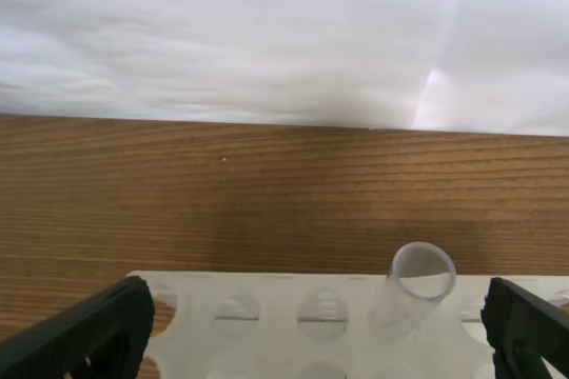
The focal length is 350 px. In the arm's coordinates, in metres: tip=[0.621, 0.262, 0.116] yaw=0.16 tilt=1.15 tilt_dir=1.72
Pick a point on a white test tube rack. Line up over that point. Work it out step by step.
White test tube rack: at (329, 326)
Going straight down, the gripper lands at: (323, 318)
Offset right in the picture ≈ 0.002 m
Offset up in the picture ≈ -0.002 m
Picture right, in the arm's axes = (cos(yaw), sin(yaw)) = (cos(0.16), sin(0.16)) = (0.987, 0.159)
Picture up, in the arm's axes = (-sin(yaw), cos(yaw)) = (-0.159, 0.987)
Move = offset right · picture right + offset up · picture up = 0.002 · (0.987, 0.159) + (-0.002) · (-0.159, 0.987) = (0.002, -0.002) m
Target = tip + move = (0.621, 0.262) + (0.002, -0.002) = (0.623, 0.260) m
Length of the move = √(0.002² + (-0.002)²) = 0.003 m
Lined up before the move (within 0.02 m)? 0.003 < 0.02, so yes
